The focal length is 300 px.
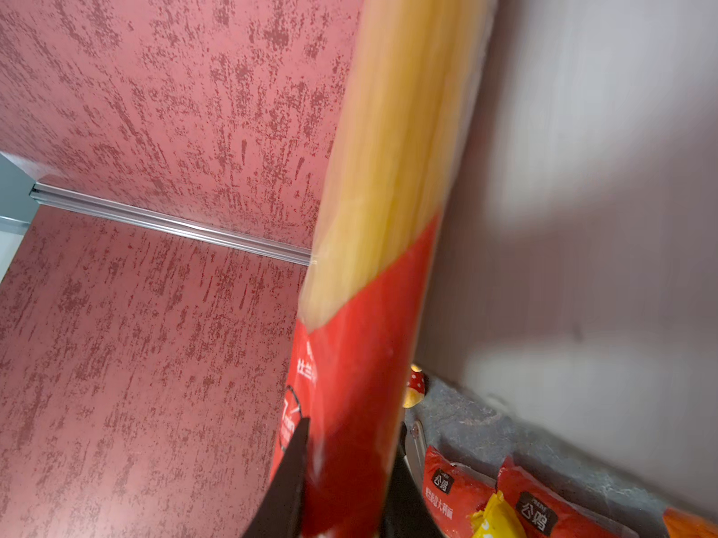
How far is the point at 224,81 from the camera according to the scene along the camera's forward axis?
13.32 inches

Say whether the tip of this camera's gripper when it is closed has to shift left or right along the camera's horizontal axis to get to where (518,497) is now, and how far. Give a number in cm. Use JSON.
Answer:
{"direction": "right", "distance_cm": 20.5}

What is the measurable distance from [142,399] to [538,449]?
739 millimetres

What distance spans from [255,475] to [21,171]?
31.84 inches

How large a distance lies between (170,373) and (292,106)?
612 mm

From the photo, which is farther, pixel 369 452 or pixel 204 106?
pixel 204 106

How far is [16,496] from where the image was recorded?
0.527m

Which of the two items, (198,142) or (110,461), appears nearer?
(198,142)

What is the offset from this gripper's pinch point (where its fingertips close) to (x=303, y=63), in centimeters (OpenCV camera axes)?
(-5.2, -25.2, 21.7)

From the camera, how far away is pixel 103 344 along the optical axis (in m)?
0.629

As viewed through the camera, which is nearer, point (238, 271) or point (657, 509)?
point (657, 509)

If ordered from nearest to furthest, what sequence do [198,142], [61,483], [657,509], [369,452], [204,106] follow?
[369,452] < [657,509] < [204,106] < [198,142] < [61,483]

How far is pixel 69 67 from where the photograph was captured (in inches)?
13.06

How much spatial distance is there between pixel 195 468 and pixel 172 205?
54.2 centimetres

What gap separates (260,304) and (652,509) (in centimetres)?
71.2

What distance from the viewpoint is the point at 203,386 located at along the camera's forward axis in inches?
26.67

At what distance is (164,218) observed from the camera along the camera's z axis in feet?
2.319

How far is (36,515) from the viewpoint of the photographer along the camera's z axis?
531mm

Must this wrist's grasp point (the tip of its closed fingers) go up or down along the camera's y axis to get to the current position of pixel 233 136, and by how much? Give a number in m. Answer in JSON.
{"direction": "up", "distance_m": 0.228}

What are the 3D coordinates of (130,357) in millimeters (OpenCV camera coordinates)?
(-509, 185, 641)

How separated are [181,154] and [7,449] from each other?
0.630 m

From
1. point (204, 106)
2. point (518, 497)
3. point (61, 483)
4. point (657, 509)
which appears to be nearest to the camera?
point (657, 509)

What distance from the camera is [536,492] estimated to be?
389mm

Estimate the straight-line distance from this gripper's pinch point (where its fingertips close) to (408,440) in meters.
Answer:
0.649

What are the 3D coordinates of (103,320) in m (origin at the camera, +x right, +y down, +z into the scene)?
(-0.572, 0.109, 0.639)

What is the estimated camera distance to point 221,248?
2.512 ft

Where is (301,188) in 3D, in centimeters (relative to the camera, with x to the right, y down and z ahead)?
(-10.5, -13.6, 53.2)
